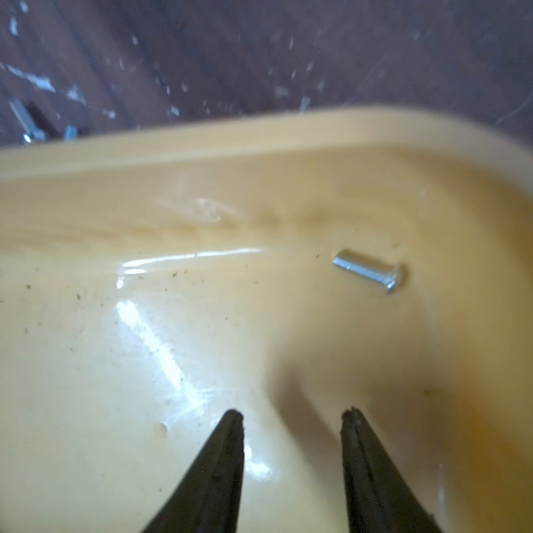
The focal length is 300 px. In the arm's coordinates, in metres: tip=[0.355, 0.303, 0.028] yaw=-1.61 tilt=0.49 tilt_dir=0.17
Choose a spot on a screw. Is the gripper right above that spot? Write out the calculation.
Screw: at (372, 269)
Where the gripper would land: (293, 407)
Error right in the image ≈ 0.028 m
Error up in the image ≈ 0.049 m
Image right, in the arm's axes = (cos(yaw), sin(yaw)) = (cos(-1.61), sin(-1.61)) = (-0.039, -0.999)
Image up, in the arm's axes = (-sin(yaw), cos(yaw)) = (0.999, -0.039)
Move = error right × image right + error up × image up = 0.028 × (-0.039, -0.999) + 0.049 × (0.999, -0.039) = (0.048, -0.030) m
Goal = tip + move = (0.355, 0.303) + (0.048, -0.030) = (0.403, 0.273) m
Distance to move = √(0.048² + (-0.030)²) = 0.057 m
Lined up (within 0.02 m)? 0.057 ≥ 0.02, so no
